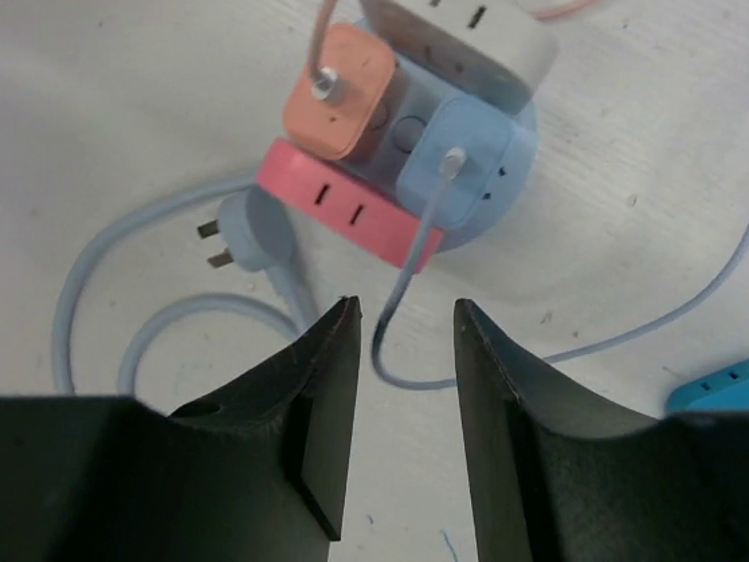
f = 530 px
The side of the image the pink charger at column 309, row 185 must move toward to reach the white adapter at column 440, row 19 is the right.
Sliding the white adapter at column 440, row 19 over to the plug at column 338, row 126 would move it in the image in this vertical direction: down.
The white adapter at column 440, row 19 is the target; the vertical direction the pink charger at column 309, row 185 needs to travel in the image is up.
